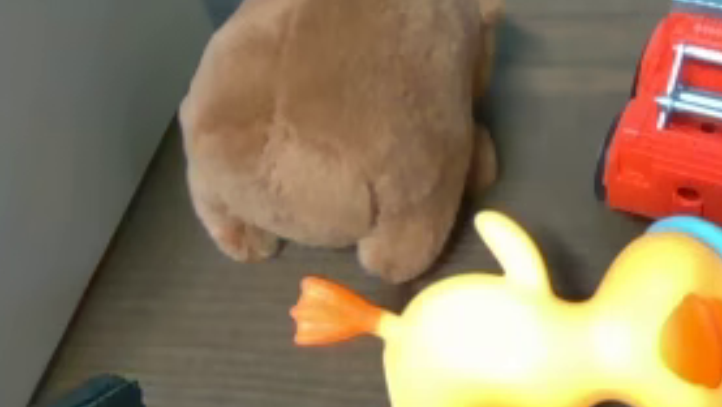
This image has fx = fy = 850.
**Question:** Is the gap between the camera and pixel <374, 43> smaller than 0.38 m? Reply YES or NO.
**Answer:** YES

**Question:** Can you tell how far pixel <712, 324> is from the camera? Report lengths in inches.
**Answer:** 7.5 in

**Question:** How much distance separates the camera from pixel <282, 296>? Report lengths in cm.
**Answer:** 27.9 cm

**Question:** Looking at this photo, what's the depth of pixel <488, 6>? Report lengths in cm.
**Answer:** 28.6 cm

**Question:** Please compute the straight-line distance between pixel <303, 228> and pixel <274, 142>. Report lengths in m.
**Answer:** 0.031 m

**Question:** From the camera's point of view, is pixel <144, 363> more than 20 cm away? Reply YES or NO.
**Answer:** YES

